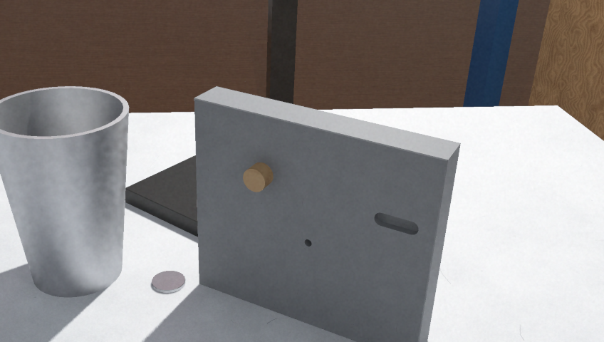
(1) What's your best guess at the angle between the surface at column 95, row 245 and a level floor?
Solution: about 84 deg
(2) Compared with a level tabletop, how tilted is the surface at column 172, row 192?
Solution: about 0 deg
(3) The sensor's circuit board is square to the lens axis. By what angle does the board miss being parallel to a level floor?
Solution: about 63 deg
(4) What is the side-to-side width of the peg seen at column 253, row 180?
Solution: about 1.3 centimeters
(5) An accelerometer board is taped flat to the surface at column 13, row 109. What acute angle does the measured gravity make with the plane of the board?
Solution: about 6 deg
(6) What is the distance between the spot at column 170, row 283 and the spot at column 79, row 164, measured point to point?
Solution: about 9.6 centimeters
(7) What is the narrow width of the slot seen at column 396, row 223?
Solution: about 0.7 centimeters
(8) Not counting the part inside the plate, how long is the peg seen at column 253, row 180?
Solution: about 0.9 centimeters
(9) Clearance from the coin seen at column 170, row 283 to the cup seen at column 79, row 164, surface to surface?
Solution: about 2.1 centimeters
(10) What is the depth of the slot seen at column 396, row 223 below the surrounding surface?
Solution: about 0.4 centimeters
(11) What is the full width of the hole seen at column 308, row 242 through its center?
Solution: about 0.4 centimeters
